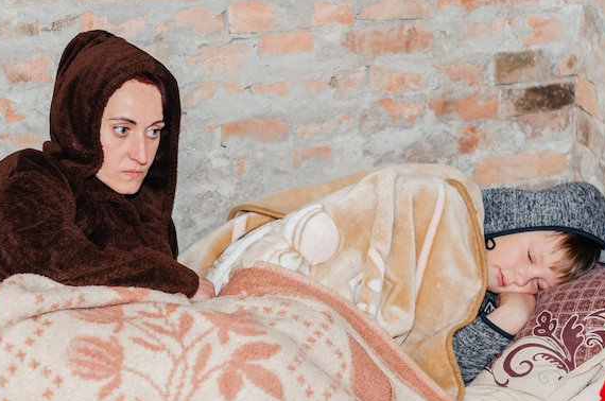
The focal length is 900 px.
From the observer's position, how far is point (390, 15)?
2.52m

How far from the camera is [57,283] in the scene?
1.92m

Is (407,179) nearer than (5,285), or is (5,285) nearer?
(5,285)

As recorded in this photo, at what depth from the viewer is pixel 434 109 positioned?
2.66 metres

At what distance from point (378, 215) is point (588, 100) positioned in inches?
31.6

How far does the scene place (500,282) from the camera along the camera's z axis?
8.09 feet

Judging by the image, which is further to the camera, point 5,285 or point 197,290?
point 197,290

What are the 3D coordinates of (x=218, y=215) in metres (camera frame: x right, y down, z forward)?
(-0.25, 0.04, 2.64)

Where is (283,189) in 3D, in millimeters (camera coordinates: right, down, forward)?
(-54, -32, 2621)

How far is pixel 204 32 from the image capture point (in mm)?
2421

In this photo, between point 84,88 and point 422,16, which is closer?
point 84,88

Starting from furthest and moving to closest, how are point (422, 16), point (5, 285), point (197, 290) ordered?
point (422, 16), point (197, 290), point (5, 285)

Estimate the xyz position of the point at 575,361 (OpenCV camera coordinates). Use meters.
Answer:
(0.69, 0.40, 2.27)

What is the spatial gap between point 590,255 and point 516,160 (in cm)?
44

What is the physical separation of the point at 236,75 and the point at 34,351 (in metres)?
1.02

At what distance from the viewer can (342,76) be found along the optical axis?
2.56m

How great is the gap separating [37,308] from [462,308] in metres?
1.08

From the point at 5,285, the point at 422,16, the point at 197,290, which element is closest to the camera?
the point at 5,285

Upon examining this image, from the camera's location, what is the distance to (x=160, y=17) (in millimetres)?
2373

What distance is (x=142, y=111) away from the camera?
6.86ft

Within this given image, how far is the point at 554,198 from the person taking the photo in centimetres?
248

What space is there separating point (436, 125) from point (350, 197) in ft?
1.59

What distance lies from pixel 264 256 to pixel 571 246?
0.84m
